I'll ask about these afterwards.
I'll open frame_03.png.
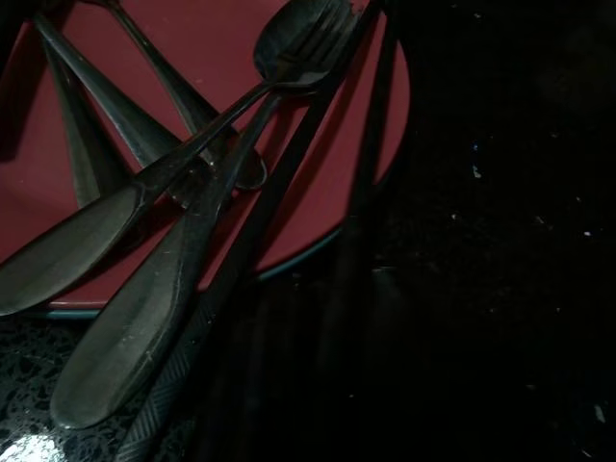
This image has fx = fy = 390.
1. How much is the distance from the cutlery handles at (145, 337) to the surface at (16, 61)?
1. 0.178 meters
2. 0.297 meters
1
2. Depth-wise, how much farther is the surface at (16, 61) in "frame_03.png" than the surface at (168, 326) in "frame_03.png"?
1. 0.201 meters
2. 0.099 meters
2
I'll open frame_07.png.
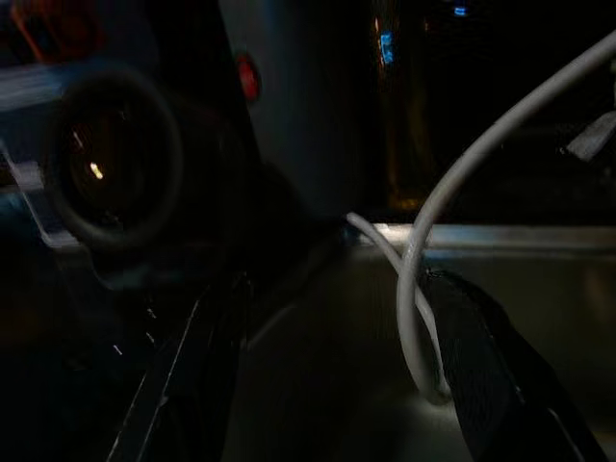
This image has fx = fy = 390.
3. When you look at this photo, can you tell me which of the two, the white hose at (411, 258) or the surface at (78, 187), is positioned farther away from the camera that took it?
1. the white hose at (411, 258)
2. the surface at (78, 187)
2
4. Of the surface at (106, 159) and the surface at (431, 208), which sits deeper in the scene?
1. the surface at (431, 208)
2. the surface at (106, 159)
2
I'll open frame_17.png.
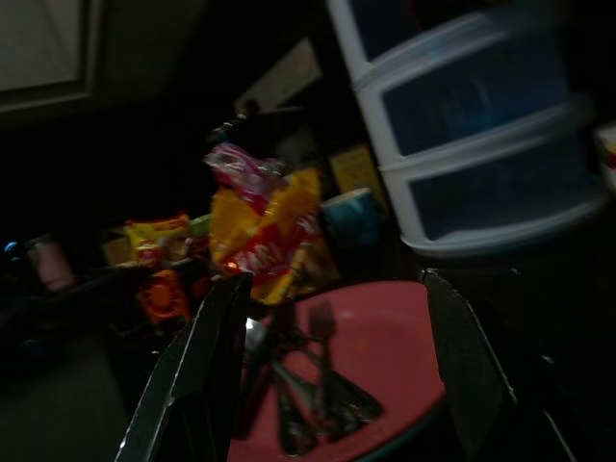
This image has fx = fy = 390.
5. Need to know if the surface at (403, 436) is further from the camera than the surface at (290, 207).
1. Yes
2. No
2
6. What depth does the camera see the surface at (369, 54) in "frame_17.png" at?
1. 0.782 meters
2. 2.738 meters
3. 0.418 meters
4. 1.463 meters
3
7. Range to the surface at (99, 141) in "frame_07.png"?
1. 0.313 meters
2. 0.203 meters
1
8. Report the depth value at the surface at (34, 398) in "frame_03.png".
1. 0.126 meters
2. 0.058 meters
1
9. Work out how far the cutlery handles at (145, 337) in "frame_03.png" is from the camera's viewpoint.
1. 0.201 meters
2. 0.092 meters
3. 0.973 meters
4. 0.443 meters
2
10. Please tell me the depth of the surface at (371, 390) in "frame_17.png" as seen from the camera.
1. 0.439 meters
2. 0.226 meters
2
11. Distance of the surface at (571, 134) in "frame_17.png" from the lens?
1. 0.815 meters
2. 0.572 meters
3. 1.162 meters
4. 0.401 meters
4
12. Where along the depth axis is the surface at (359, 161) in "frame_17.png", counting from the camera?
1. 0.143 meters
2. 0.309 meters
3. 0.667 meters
3
